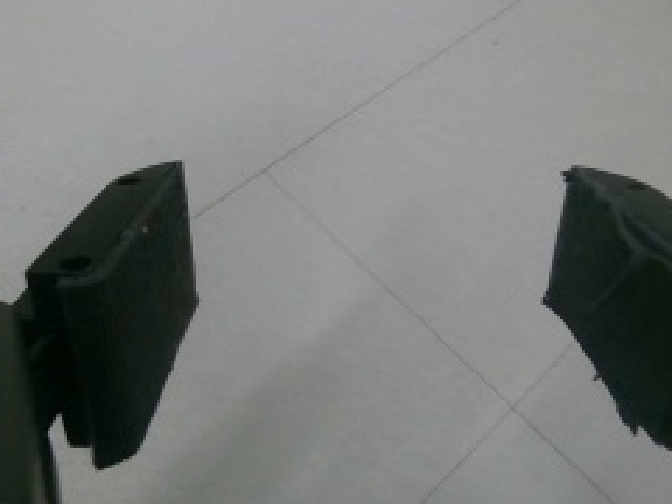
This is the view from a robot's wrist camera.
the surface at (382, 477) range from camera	134 millimeters
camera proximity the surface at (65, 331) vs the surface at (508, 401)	the surface at (65, 331)
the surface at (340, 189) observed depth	172 millimeters
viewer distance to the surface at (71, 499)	128 millimeters
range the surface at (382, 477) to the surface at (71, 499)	67 millimeters
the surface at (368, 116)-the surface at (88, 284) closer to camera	the surface at (88, 284)
